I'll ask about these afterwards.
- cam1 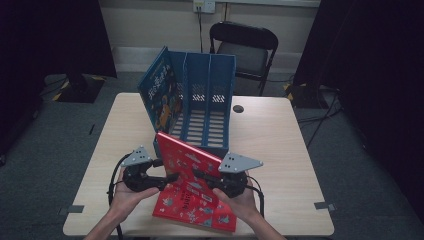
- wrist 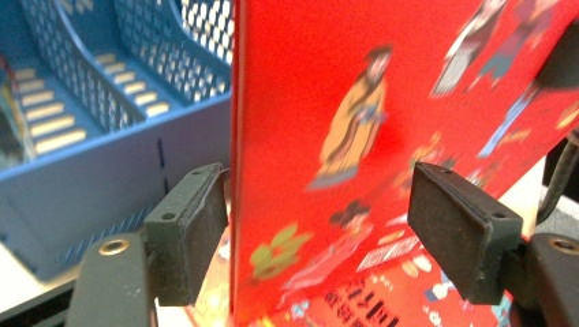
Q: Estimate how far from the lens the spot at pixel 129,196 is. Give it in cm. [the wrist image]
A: 19.0 centimetres.
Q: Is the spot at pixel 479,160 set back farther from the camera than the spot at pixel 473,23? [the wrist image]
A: Yes.
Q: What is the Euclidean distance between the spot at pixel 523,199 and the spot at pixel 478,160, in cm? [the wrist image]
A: 22.8 centimetres.
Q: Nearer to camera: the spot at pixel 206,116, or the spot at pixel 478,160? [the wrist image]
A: The spot at pixel 478,160.
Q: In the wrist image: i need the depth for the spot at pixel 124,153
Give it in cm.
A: 16.7 centimetres.
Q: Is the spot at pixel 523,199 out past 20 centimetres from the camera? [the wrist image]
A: Yes.
